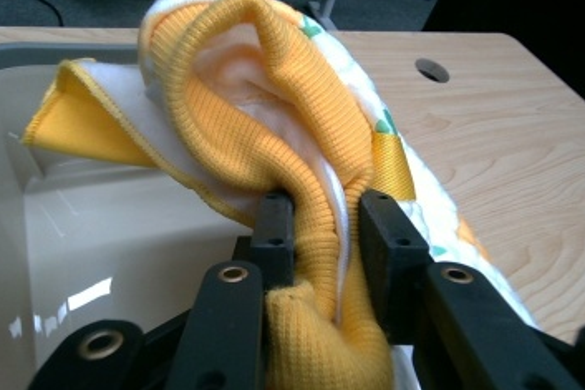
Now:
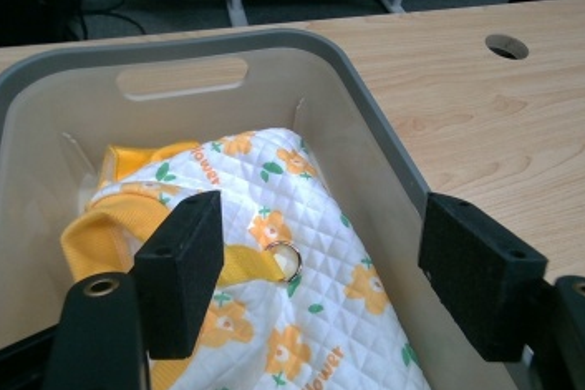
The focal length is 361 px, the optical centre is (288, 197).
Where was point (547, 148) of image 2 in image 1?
[467, 162]
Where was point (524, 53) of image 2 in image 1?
[445, 78]
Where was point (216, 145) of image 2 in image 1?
hidden
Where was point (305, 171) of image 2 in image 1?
hidden
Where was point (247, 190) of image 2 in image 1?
hidden
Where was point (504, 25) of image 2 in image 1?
[429, 51]
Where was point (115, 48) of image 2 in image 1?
[80, 47]
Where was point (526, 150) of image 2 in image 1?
[451, 163]
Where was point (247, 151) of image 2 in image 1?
hidden
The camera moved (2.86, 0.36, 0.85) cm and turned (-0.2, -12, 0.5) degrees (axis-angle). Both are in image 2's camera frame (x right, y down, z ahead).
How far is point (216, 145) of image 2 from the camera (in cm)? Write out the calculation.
Same point in image 1: hidden, so can't triangulate
Estimated depth ≈ 22.9 cm
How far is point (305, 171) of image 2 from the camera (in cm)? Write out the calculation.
Same point in image 1: hidden, so can't triangulate
Estimated depth ≈ 22.6 cm
